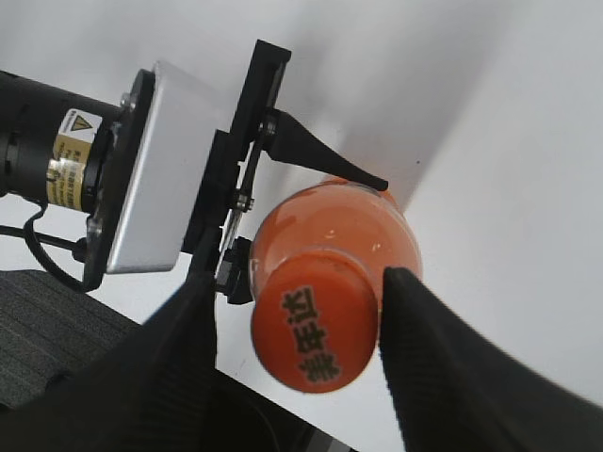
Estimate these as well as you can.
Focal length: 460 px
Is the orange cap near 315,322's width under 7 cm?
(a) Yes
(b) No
(a) Yes
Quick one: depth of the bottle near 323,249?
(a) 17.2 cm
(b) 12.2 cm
(b) 12.2 cm
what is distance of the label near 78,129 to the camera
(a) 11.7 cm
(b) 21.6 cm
(b) 21.6 cm
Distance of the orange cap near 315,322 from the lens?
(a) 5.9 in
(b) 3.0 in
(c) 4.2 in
(c) 4.2 in
